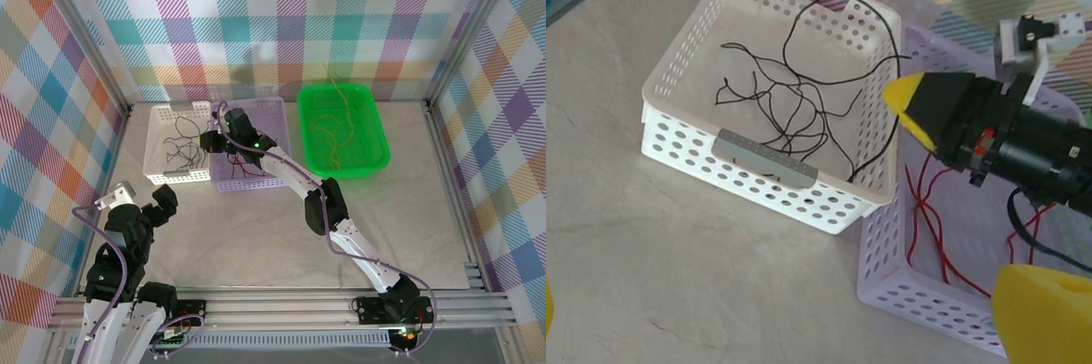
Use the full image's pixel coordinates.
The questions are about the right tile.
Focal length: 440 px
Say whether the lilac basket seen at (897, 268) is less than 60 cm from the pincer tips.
Yes.
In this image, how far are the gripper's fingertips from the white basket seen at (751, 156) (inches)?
9.0 in.
